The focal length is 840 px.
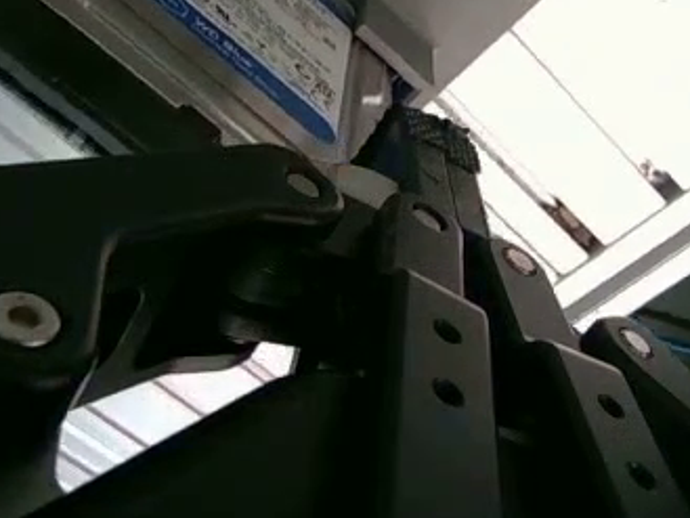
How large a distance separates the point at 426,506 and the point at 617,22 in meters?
0.272

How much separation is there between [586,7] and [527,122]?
0.050 metres

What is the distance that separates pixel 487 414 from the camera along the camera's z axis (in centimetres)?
8.5

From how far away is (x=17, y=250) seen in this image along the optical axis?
7.9 cm

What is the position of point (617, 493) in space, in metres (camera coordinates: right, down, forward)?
(0.026, 0.022, 0.080)

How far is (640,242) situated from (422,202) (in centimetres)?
25.3

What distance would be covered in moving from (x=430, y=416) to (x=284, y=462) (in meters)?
0.014

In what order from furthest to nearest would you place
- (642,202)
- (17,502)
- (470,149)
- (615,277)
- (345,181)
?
(615,277) > (642,202) > (470,149) > (345,181) > (17,502)

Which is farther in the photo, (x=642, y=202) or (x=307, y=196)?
(x=642, y=202)

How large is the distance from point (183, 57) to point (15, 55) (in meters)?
0.033

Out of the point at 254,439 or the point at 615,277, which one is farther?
the point at 615,277

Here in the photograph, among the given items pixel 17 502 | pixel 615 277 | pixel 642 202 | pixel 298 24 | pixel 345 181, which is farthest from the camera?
pixel 615 277

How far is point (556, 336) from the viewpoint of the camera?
0.369ft

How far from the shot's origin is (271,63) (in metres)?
0.203

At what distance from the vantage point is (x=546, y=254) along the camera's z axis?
361mm

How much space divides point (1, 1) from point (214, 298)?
0.265 ft

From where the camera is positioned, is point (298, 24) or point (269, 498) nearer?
point (269, 498)

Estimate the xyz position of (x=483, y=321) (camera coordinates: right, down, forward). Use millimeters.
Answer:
(17, 7, 100)

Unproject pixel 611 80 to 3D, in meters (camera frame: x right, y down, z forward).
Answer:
(0.102, -0.069, 0.314)

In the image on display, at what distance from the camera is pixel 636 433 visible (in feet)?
0.301

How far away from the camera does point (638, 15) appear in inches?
11.75

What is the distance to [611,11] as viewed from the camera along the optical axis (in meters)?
0.298

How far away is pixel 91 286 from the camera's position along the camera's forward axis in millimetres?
79
